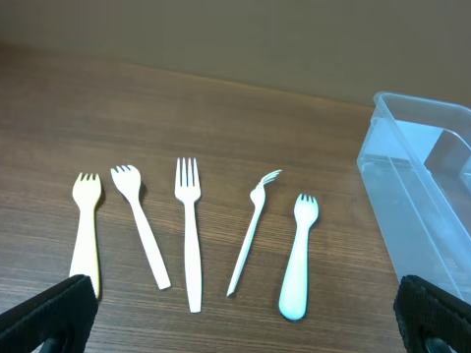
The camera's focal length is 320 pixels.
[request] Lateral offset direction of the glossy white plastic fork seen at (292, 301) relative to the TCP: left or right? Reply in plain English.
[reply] With respect to the fingers, the glossy white plastic fork seen at (292, 301) is located on the right.
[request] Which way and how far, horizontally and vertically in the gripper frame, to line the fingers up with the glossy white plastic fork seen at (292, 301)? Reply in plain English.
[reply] The in-plane displacement from the gripper axis to the glossy white plastic fork seen at (292, 301) amounts to 3.7 centimetres right and 13.2 centimetres down.
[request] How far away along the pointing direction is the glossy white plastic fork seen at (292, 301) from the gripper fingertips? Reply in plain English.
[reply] Ignoring sideways offset, the glossy white plastic fork seen at (292, 301) is ahead of the fingertips along the tool axis by 11.8 centimetres.
